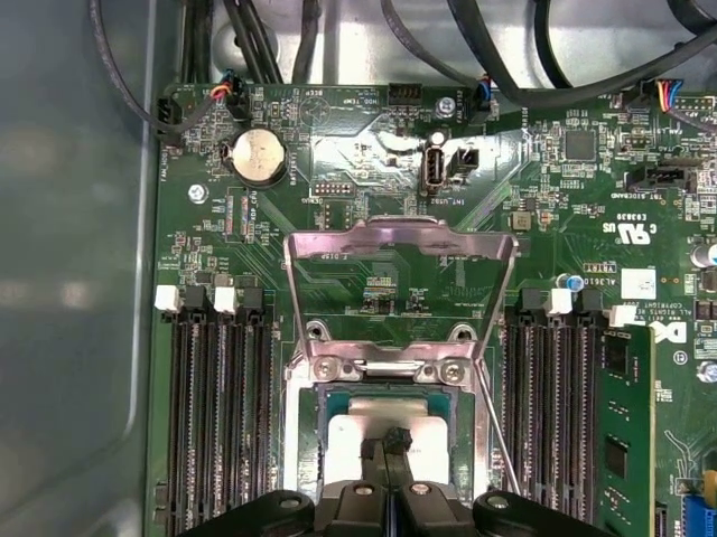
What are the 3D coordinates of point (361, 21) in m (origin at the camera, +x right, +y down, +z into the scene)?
(0.002, -0.108, 0.188)

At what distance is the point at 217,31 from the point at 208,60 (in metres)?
0.013

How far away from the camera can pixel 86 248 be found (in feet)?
0.435

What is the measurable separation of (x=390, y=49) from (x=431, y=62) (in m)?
0.066

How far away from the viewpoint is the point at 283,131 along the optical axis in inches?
6.78

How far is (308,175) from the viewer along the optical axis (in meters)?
0.171

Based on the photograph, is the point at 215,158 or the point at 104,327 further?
the point at 215,158

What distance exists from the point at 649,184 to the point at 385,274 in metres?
0.103

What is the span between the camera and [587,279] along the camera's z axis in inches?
6.62

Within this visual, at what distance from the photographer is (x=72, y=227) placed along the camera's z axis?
0.411 feet

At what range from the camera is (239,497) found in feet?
0.541

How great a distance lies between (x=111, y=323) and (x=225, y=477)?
0.231 ft

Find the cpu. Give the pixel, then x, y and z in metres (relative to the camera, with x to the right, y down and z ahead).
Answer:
(425, 430), at (0.024, 0.056, 0.159)

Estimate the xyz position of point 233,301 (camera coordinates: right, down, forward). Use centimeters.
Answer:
(-4.3, 0.9, 15.3)

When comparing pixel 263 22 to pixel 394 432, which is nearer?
pixel 394 432

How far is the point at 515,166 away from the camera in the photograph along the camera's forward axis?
0.559 feet

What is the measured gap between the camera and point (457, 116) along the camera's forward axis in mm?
172

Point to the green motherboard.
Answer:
(337,147)

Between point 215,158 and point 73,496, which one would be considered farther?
point 215,158

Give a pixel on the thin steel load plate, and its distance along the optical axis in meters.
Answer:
[402, 232], 0.109 meters

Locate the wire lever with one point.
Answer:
(499, 430)
